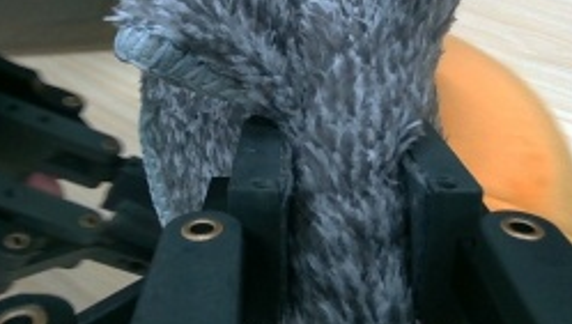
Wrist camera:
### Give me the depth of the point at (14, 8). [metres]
0.356 m.

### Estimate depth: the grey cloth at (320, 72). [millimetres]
86 mm.

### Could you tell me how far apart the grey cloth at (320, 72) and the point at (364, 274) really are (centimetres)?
3.4 cm.

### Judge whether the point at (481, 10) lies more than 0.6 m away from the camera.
No.

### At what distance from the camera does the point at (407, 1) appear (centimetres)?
8.6 cm.

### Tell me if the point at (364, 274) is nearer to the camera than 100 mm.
Yes.

